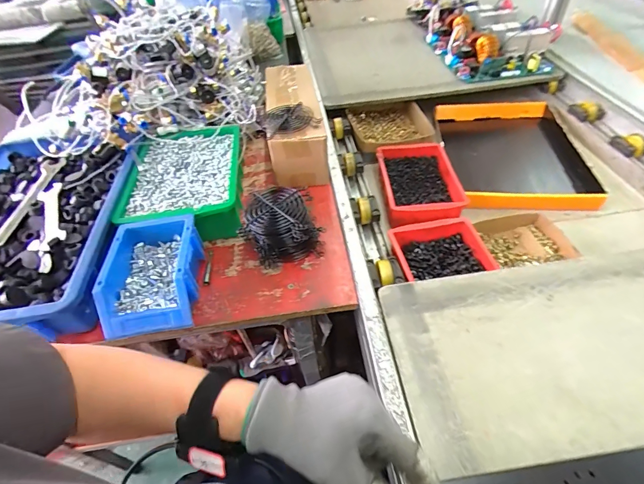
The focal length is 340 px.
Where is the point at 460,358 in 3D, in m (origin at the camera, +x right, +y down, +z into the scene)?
(0.157, 0.132, 0.388)

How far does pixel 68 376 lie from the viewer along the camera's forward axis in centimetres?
28.1

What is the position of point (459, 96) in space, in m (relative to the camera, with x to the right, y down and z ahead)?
(0.339, -0.356, 0.843)

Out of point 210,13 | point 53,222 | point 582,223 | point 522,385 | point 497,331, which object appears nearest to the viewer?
point 522,385

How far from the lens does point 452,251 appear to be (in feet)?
1.75

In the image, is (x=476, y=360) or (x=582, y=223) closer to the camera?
(x=476, y=360)

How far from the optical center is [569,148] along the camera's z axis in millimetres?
708

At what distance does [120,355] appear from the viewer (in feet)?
1.05

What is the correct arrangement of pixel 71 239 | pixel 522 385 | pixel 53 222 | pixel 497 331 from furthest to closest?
pixel 53 222 > pixel 71 239 > pixel 497 331 > pixel 522 385

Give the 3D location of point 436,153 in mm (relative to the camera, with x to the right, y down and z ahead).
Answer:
(237, -183, 708)

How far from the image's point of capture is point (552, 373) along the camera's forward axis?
0.37 metres

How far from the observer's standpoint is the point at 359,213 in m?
0.59

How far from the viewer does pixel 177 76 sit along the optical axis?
65.3 cm

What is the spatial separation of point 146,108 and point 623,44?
4.124 feet

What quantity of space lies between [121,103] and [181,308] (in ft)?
1.45

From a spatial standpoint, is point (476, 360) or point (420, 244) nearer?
point (476, 360)

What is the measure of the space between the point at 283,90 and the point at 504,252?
1.738ft

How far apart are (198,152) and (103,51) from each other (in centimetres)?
31.7

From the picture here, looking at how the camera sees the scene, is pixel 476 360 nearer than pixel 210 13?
Yes

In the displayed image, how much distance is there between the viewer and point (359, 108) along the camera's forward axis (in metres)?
0.84

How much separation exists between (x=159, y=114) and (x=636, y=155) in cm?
90.2

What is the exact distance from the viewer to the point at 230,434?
286 millimetres

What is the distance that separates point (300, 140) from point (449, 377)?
402 millimetres
